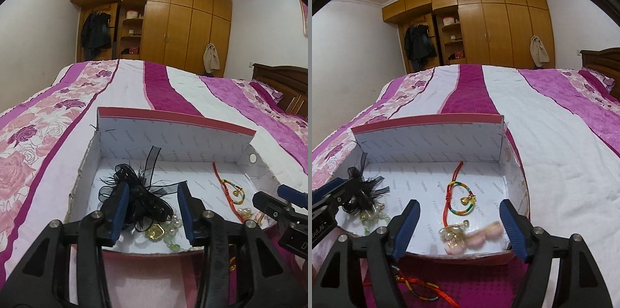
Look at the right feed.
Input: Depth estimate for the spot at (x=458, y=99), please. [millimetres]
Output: 552mm
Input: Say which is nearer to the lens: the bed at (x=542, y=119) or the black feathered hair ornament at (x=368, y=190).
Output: The black feathered hair ornament
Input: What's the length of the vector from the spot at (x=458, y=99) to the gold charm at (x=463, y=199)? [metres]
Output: 0.469m
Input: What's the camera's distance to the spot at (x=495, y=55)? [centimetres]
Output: 195.7cm
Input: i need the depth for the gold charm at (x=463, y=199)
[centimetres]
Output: 17.3cm
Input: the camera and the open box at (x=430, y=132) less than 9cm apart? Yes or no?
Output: No
